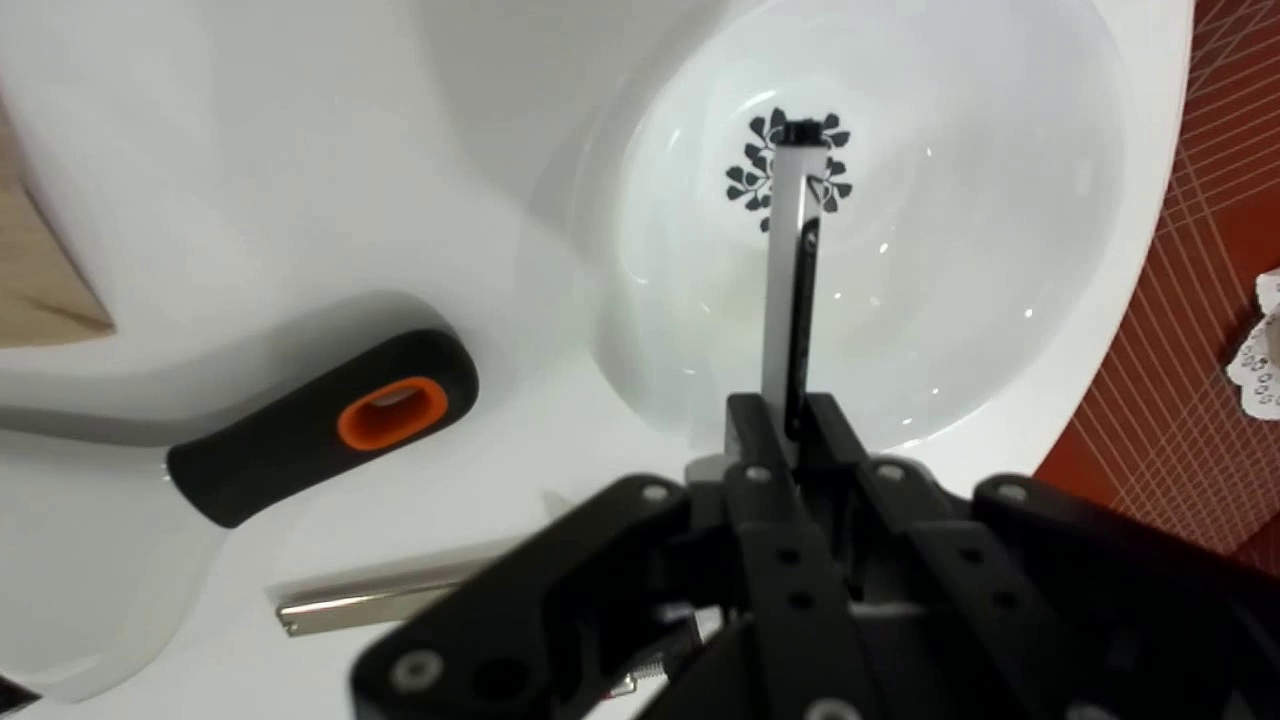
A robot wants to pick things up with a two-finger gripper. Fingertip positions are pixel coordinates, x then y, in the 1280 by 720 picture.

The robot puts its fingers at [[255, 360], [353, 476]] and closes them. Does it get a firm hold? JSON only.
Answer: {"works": true}

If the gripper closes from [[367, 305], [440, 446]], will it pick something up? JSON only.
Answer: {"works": true}

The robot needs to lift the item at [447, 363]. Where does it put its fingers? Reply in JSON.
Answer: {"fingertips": [[271, 343], [377, 473]]}

